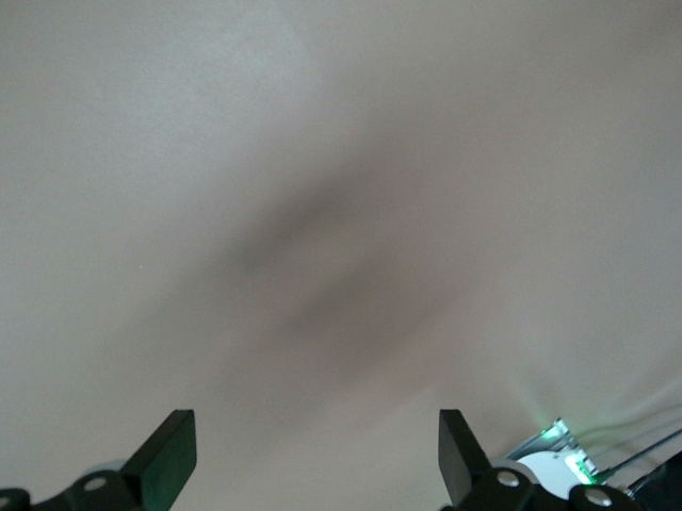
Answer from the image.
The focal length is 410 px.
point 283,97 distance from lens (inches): 15.9
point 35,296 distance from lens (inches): 16.5
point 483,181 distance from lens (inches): 18.8
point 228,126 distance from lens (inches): 15.9
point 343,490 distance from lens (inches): 23.3
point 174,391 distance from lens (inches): 19.1
